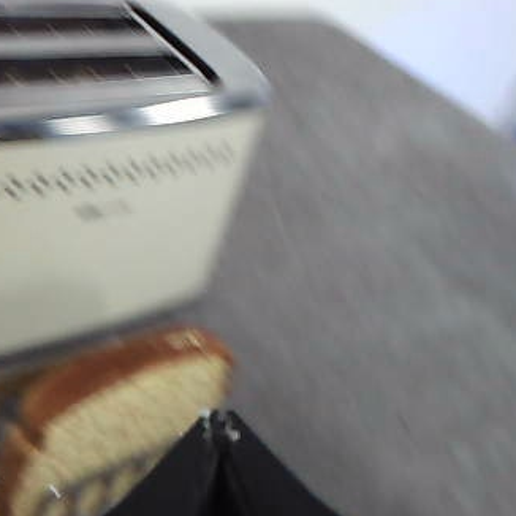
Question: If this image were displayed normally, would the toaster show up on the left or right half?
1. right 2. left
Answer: 2. left

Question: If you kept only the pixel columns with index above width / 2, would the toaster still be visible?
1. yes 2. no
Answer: 2. no

